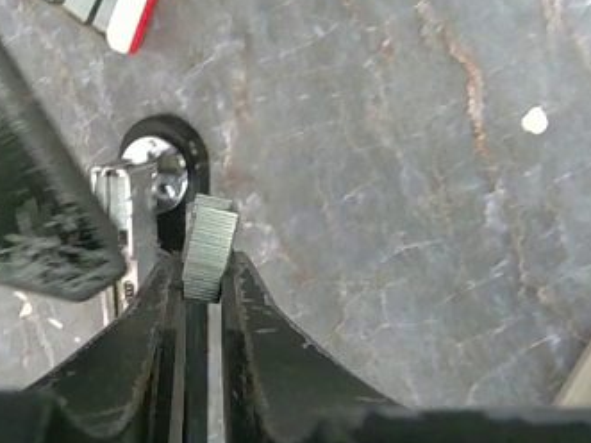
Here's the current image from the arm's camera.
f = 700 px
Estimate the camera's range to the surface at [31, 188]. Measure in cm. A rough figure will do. 11 cm
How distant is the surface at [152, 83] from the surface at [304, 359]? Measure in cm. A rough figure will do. 19 cm
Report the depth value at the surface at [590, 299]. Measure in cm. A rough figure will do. 22 cm
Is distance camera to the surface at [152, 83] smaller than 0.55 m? yes
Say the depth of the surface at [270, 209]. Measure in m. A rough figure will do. 0.25 m
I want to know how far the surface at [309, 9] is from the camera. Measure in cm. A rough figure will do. 23 cm
